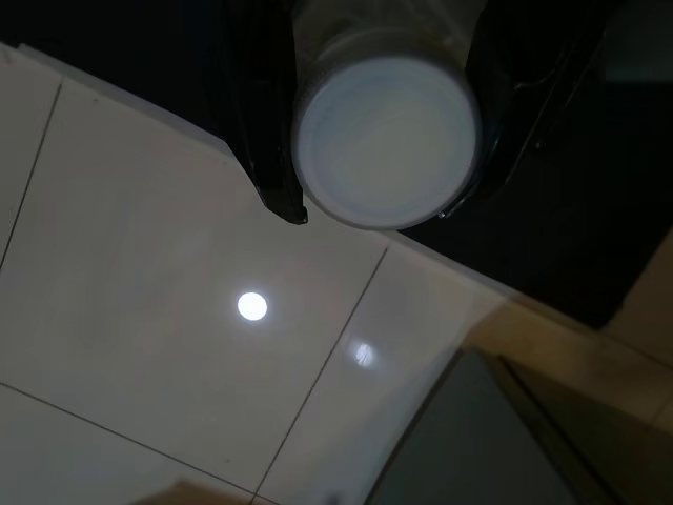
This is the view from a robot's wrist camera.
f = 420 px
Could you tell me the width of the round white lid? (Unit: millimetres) 32mm
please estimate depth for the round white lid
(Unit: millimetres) 72mm
